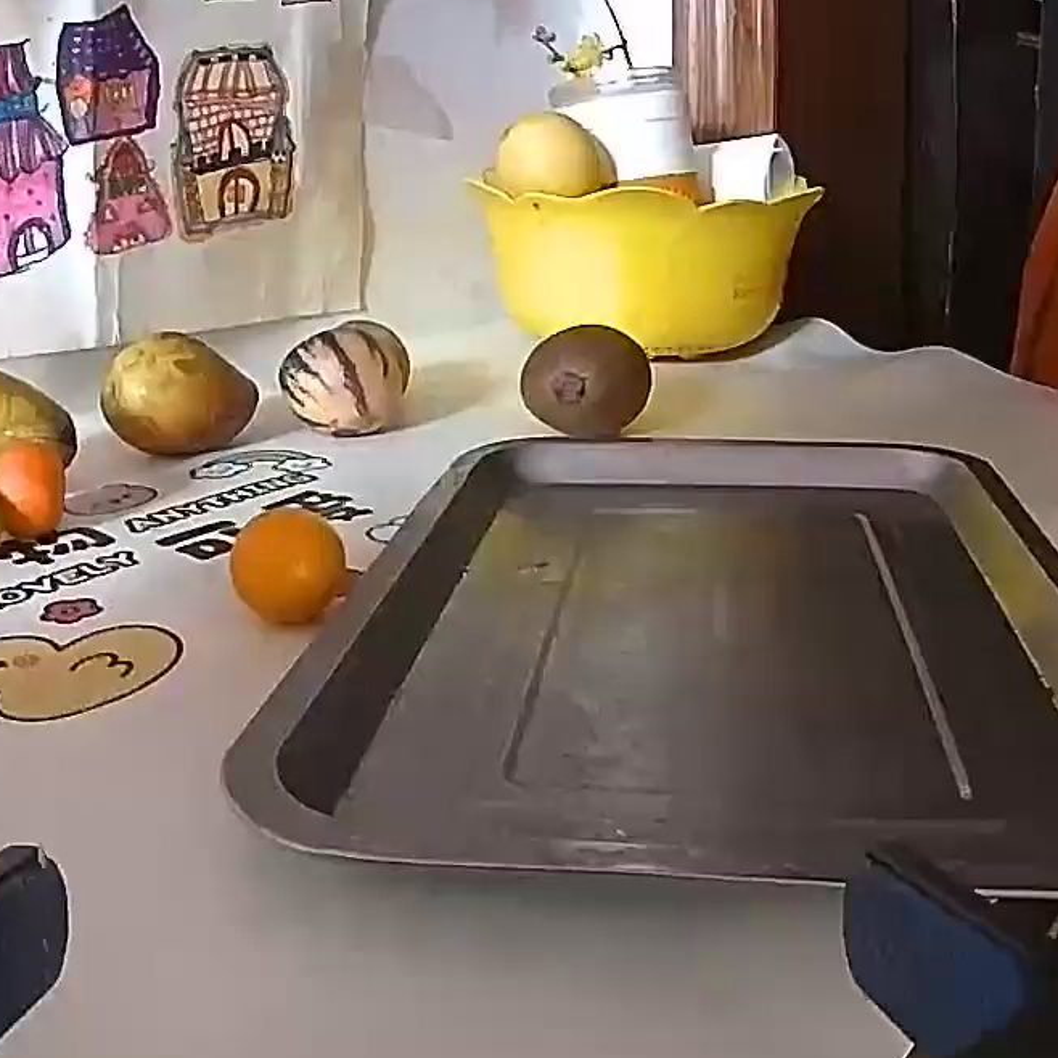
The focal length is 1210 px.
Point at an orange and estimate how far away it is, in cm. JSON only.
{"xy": [283, 566], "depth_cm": 33.3}
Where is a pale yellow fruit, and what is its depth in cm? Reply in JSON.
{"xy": [542, 153], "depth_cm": 59.9}
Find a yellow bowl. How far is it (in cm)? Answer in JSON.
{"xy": [642, 261], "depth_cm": 61.1}
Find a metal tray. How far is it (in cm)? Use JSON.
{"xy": [766, 661], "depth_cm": 31.0}
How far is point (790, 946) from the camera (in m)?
0.206
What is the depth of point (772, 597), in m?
0.350
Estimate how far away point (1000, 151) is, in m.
0.878
